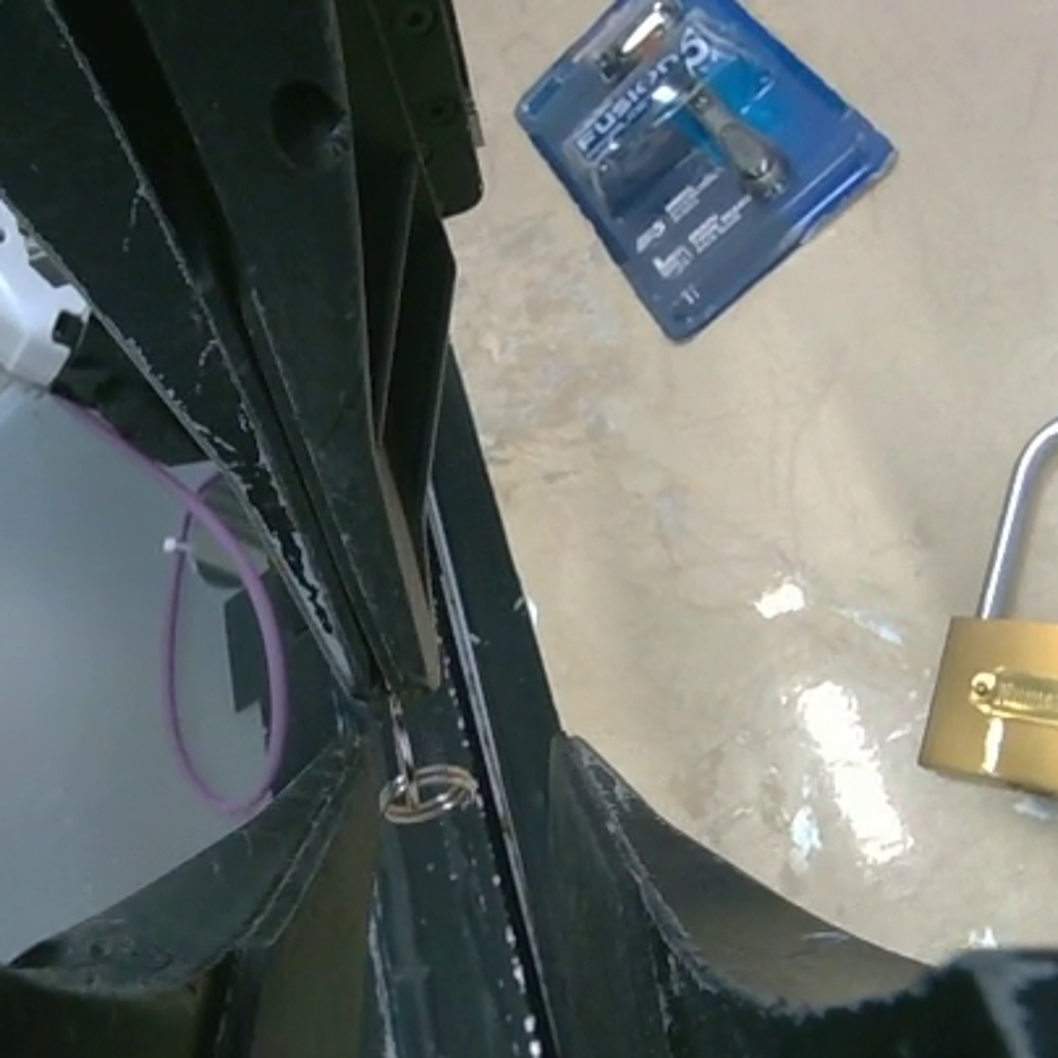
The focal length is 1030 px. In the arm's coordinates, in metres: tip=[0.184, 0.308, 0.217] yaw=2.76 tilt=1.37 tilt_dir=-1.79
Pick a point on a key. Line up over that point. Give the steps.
Key: at (425, 789)
Spot straight below the gripper: (902, 923)
Offset right in the picture ≈ -0.013 m
Offset up in the picture ≈ -0.001 m
Picture right, in the arm's axes = (cos(yaw), sin(yaw)) = (cos(2.76), sin(2.76)) = (-0.928, 0.372)
Picture up, in the arm's axes = (-sin(yaw), cos(yaw)) = (-0.372, -0.928)
Move = offset right × picture right + offset up × picture up = -0.013 × (-0.928, 0.372) + (-0.001) × (-0.372, -0.928) = (0.012, -0.004) m
New position = tip + move = (0.184, 0.308) + (0.012, -0.004) = (0.196, 0.304) m
Length of the move = √(0.012² + (-0.004)²) = 0.013 m
Lined up already (within 0.02 m)? 0.013 < 0.02, so yes
